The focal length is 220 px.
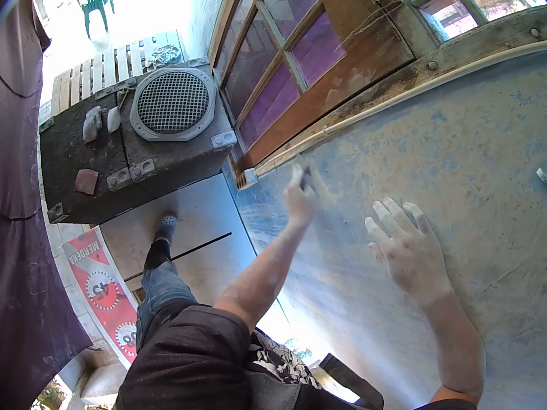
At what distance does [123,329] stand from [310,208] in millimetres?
1364

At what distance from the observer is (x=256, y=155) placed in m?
0.79

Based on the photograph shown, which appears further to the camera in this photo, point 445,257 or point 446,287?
point 445,257

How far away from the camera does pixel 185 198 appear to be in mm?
1267

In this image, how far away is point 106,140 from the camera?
24.85 inches

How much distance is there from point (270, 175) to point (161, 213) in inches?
31.64

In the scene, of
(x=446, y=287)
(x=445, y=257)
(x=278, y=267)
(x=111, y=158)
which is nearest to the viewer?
(x=446, y=287)

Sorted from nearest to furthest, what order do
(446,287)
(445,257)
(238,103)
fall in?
(446,287), (445,257), (238,103)

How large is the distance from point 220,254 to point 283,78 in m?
1.13

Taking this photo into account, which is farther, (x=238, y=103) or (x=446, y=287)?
(x=238, y=103)

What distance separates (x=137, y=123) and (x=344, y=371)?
928 millimetres

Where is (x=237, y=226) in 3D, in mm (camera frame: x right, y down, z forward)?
(-225, 135, 1388)

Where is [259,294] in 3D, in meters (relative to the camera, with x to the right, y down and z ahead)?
(-0.028, 0.162, 0.381)

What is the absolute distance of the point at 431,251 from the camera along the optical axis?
25.4 cm

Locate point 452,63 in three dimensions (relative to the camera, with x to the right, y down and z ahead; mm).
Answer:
(204, -169, 157)

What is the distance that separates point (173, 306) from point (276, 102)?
2.229 ft

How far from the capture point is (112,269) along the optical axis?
102.8 centimetres

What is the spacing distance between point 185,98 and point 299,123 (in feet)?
1.61

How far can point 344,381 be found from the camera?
0.29m

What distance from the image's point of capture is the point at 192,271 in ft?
4.17

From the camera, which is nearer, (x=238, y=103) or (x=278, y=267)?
(x=278, y=267)

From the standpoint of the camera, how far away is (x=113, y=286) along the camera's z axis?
1.02 metres

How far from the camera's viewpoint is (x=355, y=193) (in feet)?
1.36
